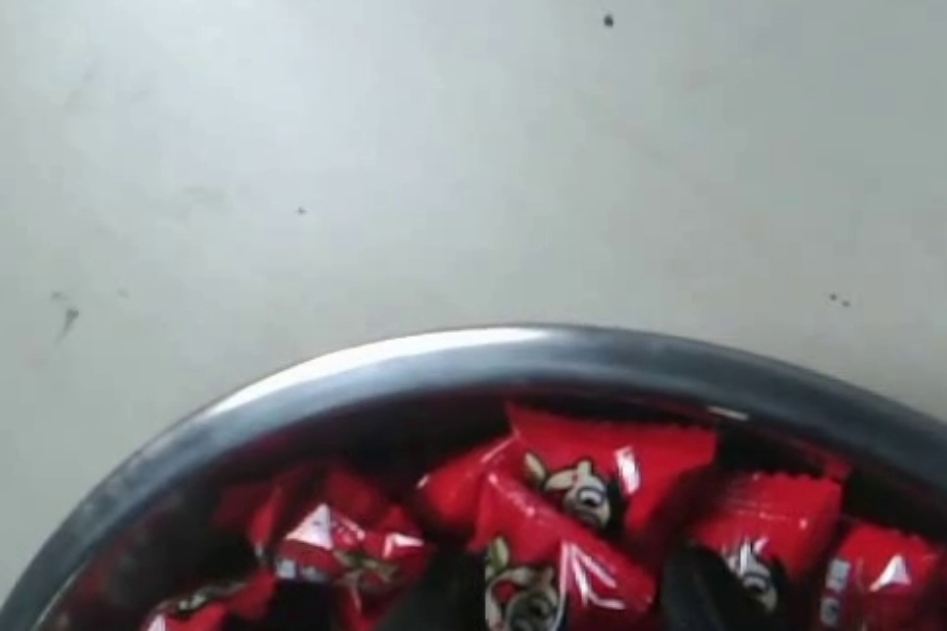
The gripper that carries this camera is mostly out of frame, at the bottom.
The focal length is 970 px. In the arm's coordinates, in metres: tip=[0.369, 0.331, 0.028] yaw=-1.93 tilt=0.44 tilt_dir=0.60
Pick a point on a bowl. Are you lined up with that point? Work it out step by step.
Bowl: pixel (431, 390)
Going straight down, the gripper lands at: (599, 589)
Offset right in the picture ≈ -0.024 m
Offset up in the picture ≈ 0.025 m
Picture right, in the arm's axes = (cos(yaw), sin(yaw)) = (cos(-1.93), sin(-1.93)) = (-0.352, -0.936)
Picture up, in the arm's axes = (-sin(yaw), cos(yaw)) = (0.936, -0.352)
Move = offset right × picture right + offset up × picture up = -0.024 × (-0.352, -0.936) + 0.025 × (0.936, -0.352) = (0.032, 0.014) m
New position = tip + move = (0.369, 0.331) + (0.032, 0.014) = (0.401, 0.345) m
Length of the move = √(0.032² + 0.014²) = 0.035 m
Lined up (within 0.02 m)? 0.035 ≥ 0.02, so no
